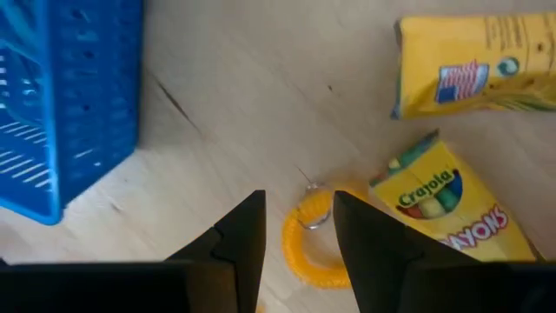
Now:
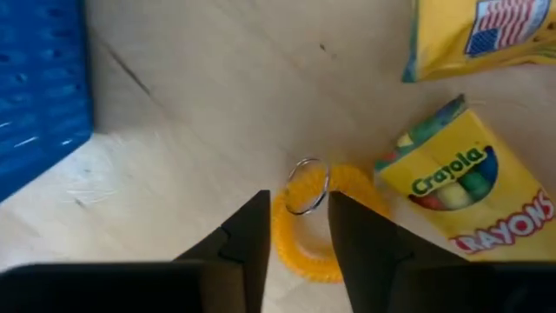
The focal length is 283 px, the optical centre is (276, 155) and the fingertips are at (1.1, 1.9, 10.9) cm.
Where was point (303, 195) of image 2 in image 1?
[312, 212]
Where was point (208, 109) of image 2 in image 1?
[236, 133]
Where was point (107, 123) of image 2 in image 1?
[149, 141]
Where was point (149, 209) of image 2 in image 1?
[178, 216]
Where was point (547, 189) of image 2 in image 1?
[502, 204]
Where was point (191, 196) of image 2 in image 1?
[216, 206]
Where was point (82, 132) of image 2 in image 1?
[128, 148]
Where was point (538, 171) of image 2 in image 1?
[495, 190]
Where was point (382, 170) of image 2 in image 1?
[376, 186]
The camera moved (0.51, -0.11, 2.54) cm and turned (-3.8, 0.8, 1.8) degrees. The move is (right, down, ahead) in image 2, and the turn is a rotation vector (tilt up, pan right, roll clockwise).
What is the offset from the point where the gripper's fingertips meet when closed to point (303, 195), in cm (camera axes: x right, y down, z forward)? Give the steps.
Match in image 1: (312, 212)
Lens distortion: small
With the camera's turn undone = (312, 212) rotated by (3.8, -0.8, -1.8) degrees = (309, 192)
Shift in x = 309 - 303 = 6 px, too small to triangulate
Depth by eye ≈ 11.6 cm
Right of the camera = (x - centre x) · depth / focal length = (303 - 276) · 11.6 / 283 = 1.1 cm
Down from the camera = (y - centre y) · depth / focal length = (195 - 155) · 11.6 / 283 = 1.6 cm
Offset = (right, down, depth) - fingertips = (1.1, 1.6, 11.6) - (1.1, 1.9, 10.9) = (0.0, -0.3, 0.7) cm
Would the fingertips close on that exact spot? maybe
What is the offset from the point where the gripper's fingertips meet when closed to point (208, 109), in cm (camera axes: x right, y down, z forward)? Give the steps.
Match in image 1: (236, 133)
Lens distortion: small
With the camera's turn undone = (236, 133) rotated by (3.8, -0.8, -1.8) degrees = (231, 115)
Shift in x = 231 - 208 = 23 px
Pixels from centre = 231 - 276 = -45 px
Depth = (focal length · move right - pixels from centre · move ahead) / shift = (283 · 0.51 - (-45) · 2.54) / 23 = (144.33 - (-114.3)) / 23 = 258.63 / 23 = 11.2 cm
Right of the camera = (x - centre x) · depth / focal length = (208 - 276) · 11.2 / 283 = -2.7 cm
Down from the camera = (y - centre y) · depth / focal length = (109 - 155) · 11.2 / 283 = -1.8 cm
Offset = (right, down, depth) - fingertips = (-2.7, -1.8, 11.2) - (1.1, 1.9, 10.9) = (-3.8, -3.7, 0.3) cm
Would the fingertips close on that exact spot? no
